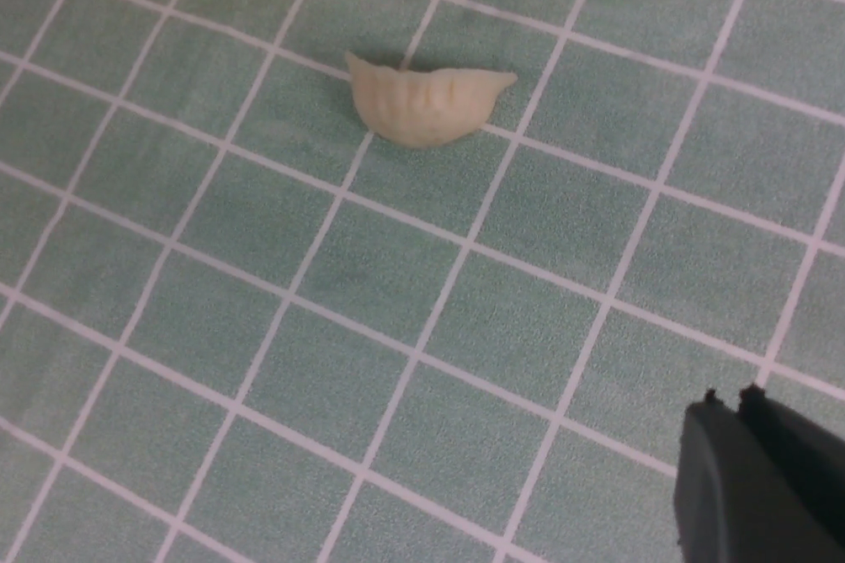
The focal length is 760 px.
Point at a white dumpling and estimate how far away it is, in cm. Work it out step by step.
Location: (422, 105)
Endpoints: (352, 96), (491, 114)
Size in pixels = sqrt((491 - 352)^2 + (114 - 96)^2) = 140 px
Physical size: about 4.5 cm
Depth = focal length * physical size / size in pixels = 760 * 4.5 / 140 = 24.4 cm
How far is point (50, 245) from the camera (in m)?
0.276
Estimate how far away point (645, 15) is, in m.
0.250
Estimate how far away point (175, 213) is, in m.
0.268
